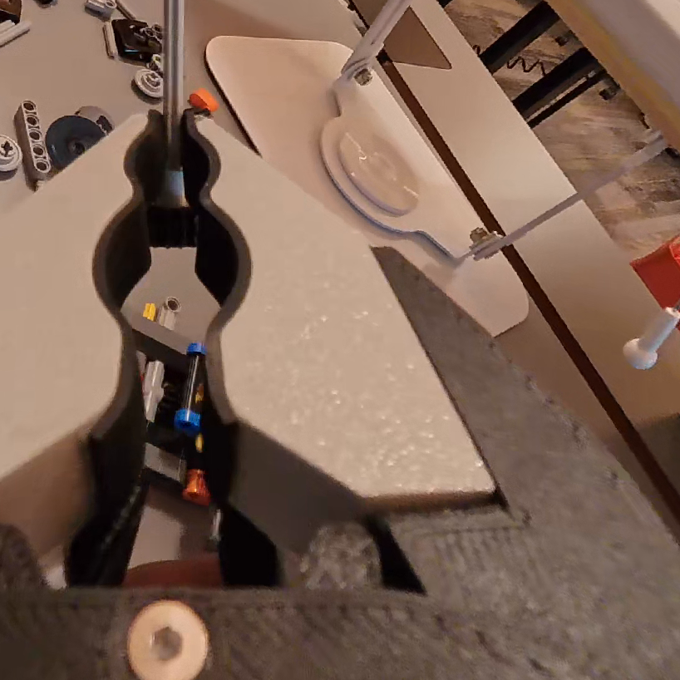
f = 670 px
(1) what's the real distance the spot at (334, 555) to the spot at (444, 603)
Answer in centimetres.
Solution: 0.9 cm
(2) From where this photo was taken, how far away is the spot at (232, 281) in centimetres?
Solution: 10.1 cm
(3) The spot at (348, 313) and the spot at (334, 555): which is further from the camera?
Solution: the spot at (348, 313)
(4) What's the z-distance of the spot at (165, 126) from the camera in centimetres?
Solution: 12.3 cm
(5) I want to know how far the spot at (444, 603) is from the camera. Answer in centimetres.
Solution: 6.6 cm
